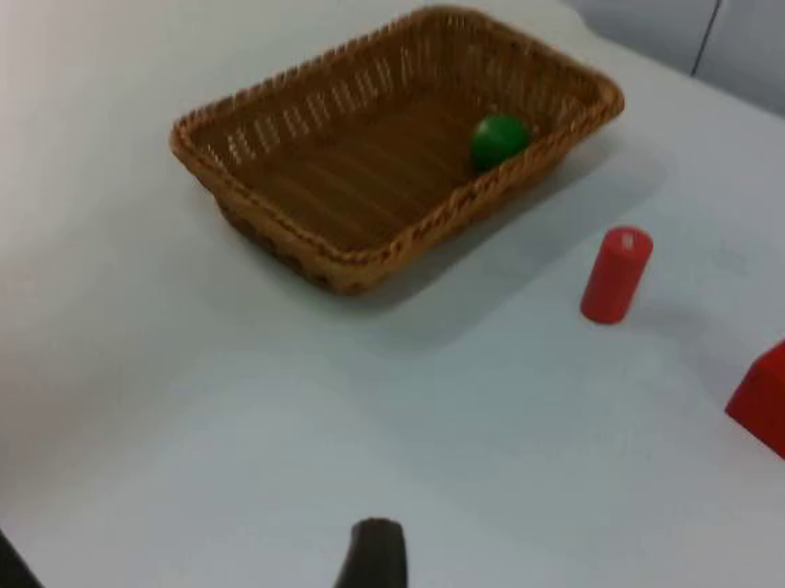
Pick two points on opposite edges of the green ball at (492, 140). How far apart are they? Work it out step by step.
True size: about 4.1 cm
Opposite edges: (471, 153), (522, 123)
Size in pixels = sqrt((522 - 471)^2 + (153 - 123)^2) = 59 px
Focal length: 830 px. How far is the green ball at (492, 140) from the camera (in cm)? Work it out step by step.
Distance from the camera = focal length * true size / size in pixels = 830 * 4.1 / 59 = 57.7 cm
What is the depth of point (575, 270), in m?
0.574
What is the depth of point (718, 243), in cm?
59.7
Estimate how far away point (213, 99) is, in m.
0.710
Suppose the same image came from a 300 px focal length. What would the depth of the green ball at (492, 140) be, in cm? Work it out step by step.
Distance from the camera = focal length * true size / size in pixels = 300 * 4.1 / 59 = 20.8 cm
